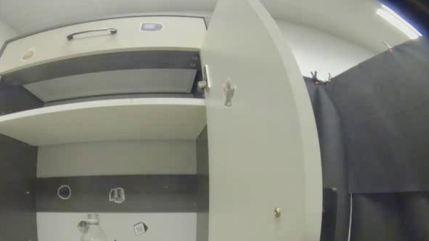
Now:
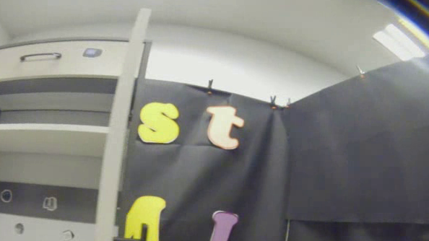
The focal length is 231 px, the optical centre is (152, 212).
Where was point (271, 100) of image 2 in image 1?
[313, 76]
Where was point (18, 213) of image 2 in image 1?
[80, 210]
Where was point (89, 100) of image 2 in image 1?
[148, 79]
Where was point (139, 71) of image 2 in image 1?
[203, 42]
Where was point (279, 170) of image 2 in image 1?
[334, 144]
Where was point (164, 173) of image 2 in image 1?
hidden
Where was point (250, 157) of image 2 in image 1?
hidden
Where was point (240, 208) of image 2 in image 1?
hidden
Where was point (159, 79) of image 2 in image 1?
hidden
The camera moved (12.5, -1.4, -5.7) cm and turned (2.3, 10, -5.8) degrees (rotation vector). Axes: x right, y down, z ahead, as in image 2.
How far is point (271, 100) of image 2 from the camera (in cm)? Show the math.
In image 1: (313, 76)
Lens distortion: too large to triangulate
Depth by eye ≈ 108.9 cm
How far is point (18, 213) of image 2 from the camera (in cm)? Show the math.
In image 1: (80, 210)
Lens distortion: too large to triangulate
Depth by eye ≈ 69.5 cm
